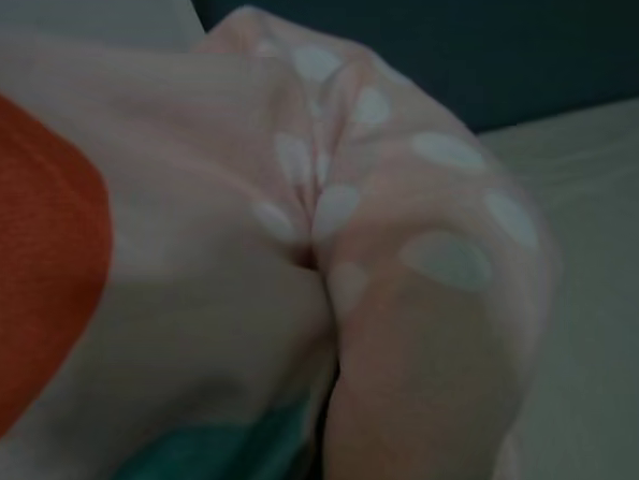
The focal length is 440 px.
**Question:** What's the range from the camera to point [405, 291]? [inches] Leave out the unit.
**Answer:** 2.6

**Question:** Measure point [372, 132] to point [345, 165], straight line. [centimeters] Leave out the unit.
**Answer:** 1.1

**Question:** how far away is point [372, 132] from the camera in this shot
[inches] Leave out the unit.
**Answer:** 3.7

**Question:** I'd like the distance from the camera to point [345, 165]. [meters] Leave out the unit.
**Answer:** 0.091

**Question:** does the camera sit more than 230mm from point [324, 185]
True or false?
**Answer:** false

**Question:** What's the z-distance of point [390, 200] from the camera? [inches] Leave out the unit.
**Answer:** 3.1

